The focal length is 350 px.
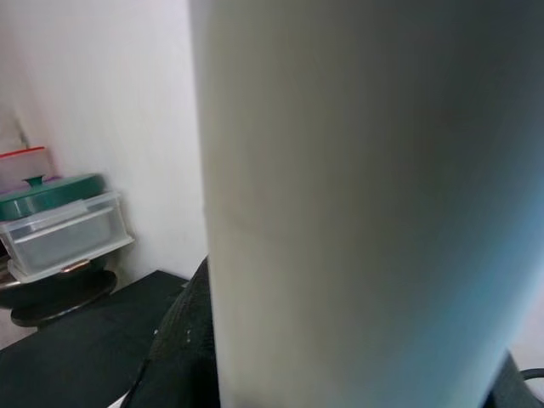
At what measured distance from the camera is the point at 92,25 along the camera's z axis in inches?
30.00

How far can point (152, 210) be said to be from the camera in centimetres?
87.1

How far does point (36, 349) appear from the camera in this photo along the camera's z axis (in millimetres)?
711

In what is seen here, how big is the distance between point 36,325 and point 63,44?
701 mm

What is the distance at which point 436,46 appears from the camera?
0.046 metres

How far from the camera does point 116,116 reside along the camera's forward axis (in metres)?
0.812

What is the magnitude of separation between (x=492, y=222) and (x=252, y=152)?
3.9cm

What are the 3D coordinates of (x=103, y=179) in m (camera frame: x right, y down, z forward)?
(-0.477, -0.061, 0.945)

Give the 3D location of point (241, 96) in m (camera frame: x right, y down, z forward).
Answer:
(-0.005, -0.017, 0.055)

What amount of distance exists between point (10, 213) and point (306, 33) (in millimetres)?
1020

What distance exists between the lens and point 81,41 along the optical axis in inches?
31.38

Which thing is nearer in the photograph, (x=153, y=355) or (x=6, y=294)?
(x=153, y=355)

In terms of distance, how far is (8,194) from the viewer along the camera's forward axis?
876 millimetres

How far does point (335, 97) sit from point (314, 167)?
1.0 cm

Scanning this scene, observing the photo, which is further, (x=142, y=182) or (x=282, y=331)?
(x=142, y=182)

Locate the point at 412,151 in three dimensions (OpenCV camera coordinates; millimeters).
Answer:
(20, -7, 49)

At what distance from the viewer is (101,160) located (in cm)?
91.3

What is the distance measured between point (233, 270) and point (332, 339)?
0.020 meters

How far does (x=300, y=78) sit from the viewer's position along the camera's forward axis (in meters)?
0.050

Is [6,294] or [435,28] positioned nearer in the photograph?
[435,28]
